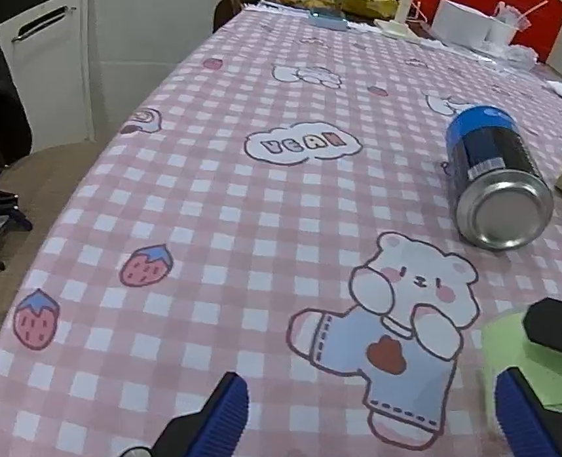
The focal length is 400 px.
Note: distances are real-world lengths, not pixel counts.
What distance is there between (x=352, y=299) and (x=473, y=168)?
11.7 cm

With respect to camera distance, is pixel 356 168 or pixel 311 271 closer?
pixel 311 271

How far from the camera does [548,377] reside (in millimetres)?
119

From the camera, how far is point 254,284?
0.665 feet

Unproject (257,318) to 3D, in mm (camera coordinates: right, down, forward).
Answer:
(-12, 42, 188)

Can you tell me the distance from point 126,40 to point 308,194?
1.285m

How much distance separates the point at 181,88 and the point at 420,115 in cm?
24.3

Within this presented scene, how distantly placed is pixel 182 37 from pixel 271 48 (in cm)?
89.6

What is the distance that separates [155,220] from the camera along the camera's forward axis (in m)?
0.229

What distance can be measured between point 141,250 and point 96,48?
1.369m

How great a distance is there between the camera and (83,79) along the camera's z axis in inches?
50.43

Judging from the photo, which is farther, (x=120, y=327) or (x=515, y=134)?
(x=515, y=134)

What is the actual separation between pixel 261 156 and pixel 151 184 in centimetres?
8.2

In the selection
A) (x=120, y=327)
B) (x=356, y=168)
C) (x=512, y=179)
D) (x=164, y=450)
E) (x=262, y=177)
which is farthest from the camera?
(x=356, y=168)

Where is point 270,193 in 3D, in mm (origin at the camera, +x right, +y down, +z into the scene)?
(-7, -23, 260)

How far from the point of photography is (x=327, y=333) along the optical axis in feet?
0.607

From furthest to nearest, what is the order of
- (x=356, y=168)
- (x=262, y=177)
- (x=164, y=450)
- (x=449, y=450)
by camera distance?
(x=356, y=168) → (x=262, y=177) → (x=449, y=450) → (x=164, y=450)

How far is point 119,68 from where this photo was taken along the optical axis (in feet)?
4.245

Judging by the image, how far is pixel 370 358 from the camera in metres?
0.176

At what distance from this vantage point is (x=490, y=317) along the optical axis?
0.201 metres

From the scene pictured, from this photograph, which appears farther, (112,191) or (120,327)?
(112,191)

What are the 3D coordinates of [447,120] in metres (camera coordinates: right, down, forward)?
(0.175, -0.121, 0.401)

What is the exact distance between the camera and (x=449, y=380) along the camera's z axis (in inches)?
6.68
